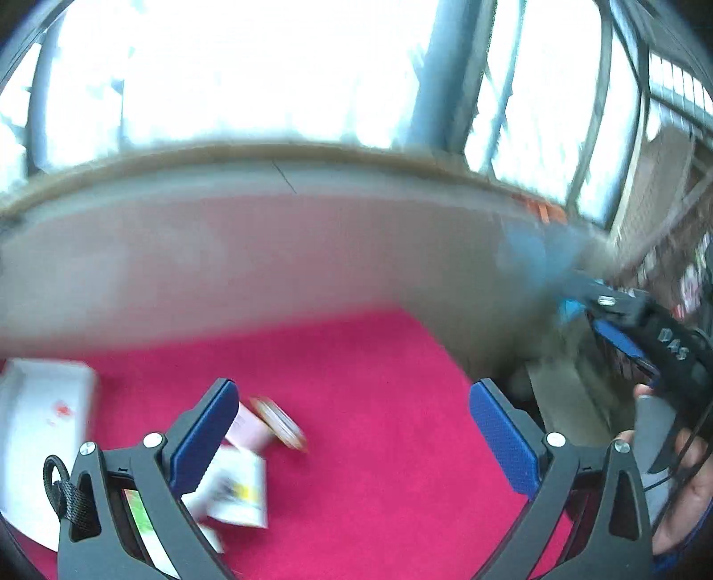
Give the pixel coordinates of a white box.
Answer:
[43,415]

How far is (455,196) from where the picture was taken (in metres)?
0.467

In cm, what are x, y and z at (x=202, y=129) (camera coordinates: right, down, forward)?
(-27.0, -30.4, 36.2)

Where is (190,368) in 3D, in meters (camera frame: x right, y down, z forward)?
(-0.255, 0.107, 0.363)

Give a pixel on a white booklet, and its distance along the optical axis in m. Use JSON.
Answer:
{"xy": [238, 493], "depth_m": 0.207}

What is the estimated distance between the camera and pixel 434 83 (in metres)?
0.430

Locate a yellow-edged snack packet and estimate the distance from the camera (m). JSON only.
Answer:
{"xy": [279, 423], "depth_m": 0.308}

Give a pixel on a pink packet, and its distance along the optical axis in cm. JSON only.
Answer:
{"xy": [250, 430], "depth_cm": 29.5}

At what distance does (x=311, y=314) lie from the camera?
0.468 meters

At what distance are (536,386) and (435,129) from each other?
1.097 meters

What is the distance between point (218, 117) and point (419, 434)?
622 millimetres

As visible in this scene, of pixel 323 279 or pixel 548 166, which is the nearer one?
pixel 323 279

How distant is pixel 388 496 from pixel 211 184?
454mm

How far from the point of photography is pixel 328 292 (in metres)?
0.451

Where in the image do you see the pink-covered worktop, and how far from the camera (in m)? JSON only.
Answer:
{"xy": [379, 446], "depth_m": 0.339}

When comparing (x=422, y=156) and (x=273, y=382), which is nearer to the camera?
(x=273, y=382)

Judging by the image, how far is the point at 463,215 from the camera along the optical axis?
0.466m

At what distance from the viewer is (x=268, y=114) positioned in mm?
397

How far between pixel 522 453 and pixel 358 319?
461mm

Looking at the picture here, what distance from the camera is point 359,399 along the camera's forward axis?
0.393m

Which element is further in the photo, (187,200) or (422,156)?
(422,156)

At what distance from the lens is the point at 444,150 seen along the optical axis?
0.542 m
